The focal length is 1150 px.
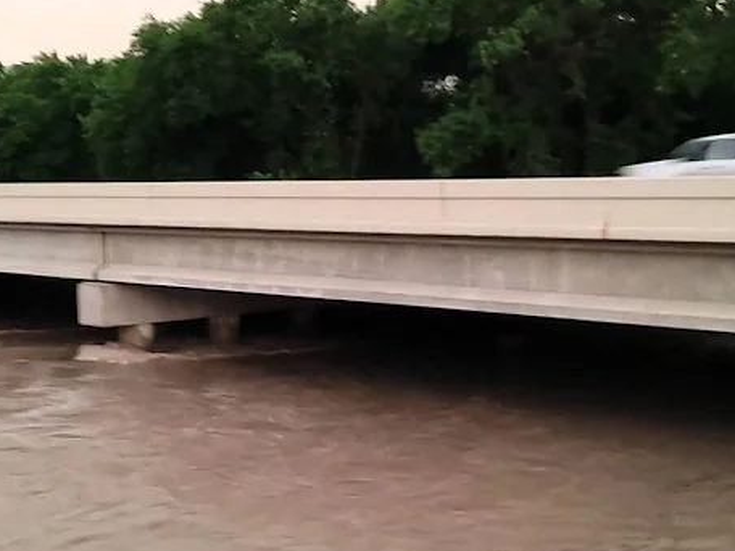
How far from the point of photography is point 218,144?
38.1 m

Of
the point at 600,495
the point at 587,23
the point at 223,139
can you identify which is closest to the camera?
the point at 600,495

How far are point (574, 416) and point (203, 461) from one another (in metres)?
4.89

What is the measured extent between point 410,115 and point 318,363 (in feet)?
66.8

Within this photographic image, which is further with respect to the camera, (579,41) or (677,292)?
(579,41)

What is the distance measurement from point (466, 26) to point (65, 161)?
20556mm

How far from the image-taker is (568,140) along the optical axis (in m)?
32.8

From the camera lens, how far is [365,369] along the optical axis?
18.0 metres

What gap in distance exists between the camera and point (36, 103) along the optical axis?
46.0m

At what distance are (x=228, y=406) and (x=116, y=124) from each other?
2530 centimetres

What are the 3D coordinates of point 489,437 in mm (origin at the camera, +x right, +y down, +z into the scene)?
(1368, 1825, 13136)

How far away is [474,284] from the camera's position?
13.6 meters

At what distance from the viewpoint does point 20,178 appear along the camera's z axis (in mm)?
48262

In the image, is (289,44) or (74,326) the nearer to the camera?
(74,326)

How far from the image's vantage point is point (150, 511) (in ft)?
32.8

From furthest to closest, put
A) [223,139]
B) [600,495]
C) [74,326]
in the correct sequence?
[223,139] → [74,326] → [600,495]

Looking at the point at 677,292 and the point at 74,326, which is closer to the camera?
the point at 677,292

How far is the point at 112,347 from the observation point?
62.4 feet

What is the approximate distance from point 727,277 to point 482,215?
292 centimetres

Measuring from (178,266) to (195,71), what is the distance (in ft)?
62.6

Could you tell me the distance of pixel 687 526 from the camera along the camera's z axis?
31.9 feet

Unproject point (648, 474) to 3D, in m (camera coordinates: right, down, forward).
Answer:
(2.74, 1.94, 11.47)

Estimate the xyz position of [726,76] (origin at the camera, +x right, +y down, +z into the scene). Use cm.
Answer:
(850, -473, 2778)
